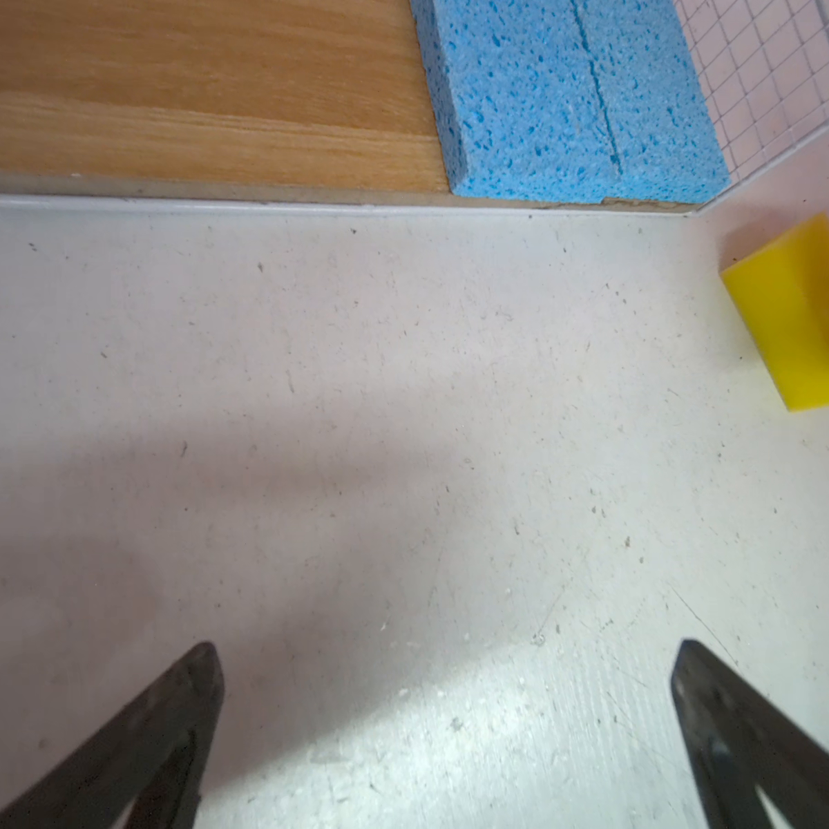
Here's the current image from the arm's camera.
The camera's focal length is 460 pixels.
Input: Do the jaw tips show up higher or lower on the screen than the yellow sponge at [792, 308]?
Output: lower
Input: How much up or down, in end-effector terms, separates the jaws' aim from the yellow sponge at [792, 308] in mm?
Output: up 22 millimetres
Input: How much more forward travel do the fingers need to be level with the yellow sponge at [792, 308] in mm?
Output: 174 millimetres
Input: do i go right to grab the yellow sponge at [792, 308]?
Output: yes
